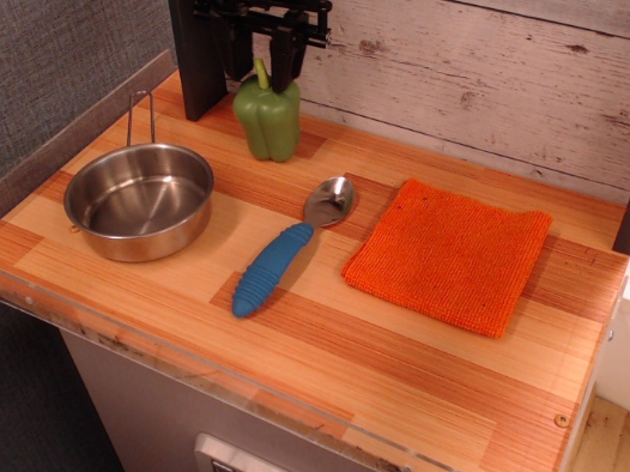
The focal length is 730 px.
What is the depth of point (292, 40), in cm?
48.3
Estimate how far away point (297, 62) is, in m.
0.520
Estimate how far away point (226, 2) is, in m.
0.492
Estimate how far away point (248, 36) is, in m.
0.523
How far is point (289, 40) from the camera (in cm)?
48.1
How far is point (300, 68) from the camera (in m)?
0.523
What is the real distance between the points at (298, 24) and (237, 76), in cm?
6.7
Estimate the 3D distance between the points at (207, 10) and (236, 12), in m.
0.022
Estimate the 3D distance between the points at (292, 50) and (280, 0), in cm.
3.3
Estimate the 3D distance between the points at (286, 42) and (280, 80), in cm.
3.3
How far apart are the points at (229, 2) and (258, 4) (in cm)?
3.0
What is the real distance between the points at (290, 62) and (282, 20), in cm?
2.8
